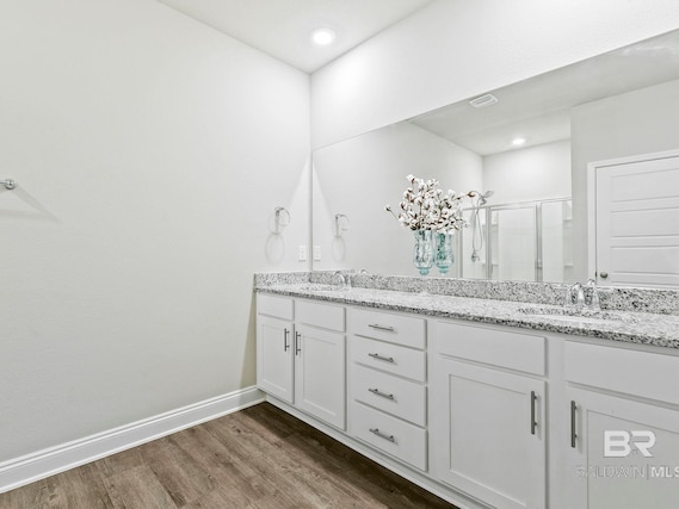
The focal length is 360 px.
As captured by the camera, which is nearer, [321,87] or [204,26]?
[204,26]

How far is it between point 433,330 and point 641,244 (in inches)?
35.6

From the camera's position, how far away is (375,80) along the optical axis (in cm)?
244

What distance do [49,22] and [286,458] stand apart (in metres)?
2.47

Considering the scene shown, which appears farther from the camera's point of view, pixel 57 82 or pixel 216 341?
pixel 216 341

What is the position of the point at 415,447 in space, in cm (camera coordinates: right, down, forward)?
(33, 84, 154)

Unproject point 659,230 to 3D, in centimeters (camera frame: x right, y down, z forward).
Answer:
(126, -9, 140)

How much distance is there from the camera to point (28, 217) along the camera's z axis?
1.69 metres

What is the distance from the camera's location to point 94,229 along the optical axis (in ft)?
6.16

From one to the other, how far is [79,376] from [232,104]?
185 centimetres

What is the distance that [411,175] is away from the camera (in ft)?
7.27

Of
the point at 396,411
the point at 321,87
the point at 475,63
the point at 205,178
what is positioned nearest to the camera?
the point at 396,411

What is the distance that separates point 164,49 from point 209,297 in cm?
152

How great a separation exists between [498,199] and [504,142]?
0.30m

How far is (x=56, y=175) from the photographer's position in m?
1.77

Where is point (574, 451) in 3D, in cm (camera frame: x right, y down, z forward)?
(74, 62, 112)

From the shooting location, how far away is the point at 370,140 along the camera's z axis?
250 centimetres

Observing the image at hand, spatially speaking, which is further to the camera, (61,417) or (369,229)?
(369,229)

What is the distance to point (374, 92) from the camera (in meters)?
2.46

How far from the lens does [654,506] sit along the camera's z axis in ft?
3.28

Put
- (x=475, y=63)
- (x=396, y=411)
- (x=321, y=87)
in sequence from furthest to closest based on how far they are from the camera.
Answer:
(x=321, y=87) → (x=475, y=63) → (x=396, y=411)

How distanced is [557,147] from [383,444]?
1.62 meters

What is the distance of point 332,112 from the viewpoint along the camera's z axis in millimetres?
2750
